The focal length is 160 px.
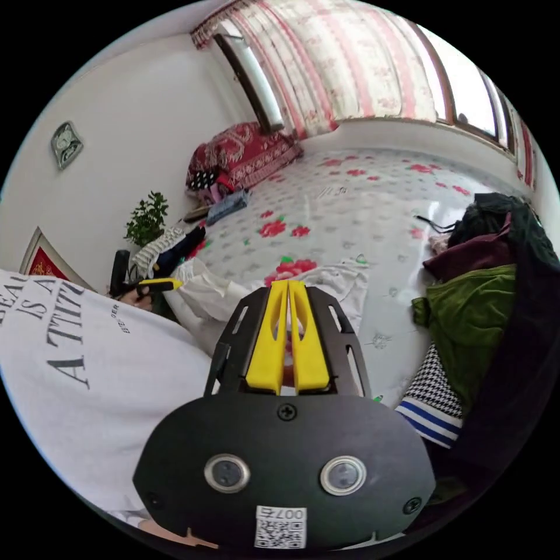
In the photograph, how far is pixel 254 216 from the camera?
3.679 feet

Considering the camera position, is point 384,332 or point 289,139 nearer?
point 384,332

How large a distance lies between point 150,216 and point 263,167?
1383mm

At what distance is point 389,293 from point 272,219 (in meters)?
0.817

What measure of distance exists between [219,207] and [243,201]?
24.5 cm

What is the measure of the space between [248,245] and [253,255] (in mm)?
115

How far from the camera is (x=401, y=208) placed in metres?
0.685

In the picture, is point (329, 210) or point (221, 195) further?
point (221, 195)

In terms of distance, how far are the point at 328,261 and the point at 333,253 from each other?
1.90 inches

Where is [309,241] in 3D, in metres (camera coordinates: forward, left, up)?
(0.744, -0.137, 0.205)

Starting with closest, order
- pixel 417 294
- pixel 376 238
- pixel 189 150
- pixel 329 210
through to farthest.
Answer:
pixel 417 294 → pixel 376 238 → pixel 329 210 → pixel 189 150

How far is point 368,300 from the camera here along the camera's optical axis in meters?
0.477

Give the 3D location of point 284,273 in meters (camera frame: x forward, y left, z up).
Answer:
(0.669, -0.020, 0.051)

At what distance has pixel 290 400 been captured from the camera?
0.157ft

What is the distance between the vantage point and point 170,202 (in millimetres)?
1618

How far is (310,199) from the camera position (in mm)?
1026

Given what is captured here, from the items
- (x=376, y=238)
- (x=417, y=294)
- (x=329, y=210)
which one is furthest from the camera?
(x=329, y=210)

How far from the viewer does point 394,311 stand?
424mm

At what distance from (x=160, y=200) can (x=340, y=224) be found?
1.465 m

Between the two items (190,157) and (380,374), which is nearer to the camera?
(380,374)

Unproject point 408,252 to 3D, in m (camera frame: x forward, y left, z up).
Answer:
(0.523, -0.504, 0.129)

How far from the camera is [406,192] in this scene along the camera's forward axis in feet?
2.498

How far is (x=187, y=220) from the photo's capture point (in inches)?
62.42
